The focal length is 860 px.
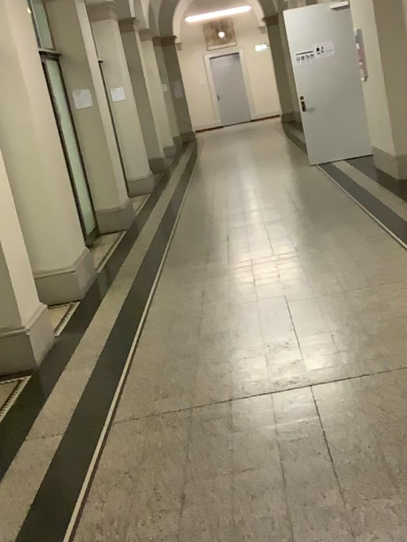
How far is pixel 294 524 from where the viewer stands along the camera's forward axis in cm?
298

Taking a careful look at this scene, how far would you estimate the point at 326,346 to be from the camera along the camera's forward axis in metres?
4.72

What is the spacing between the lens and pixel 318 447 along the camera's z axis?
139 inches

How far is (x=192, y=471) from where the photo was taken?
11.7 ft

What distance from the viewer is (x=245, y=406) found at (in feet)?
13.5

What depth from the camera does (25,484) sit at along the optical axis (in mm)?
3807
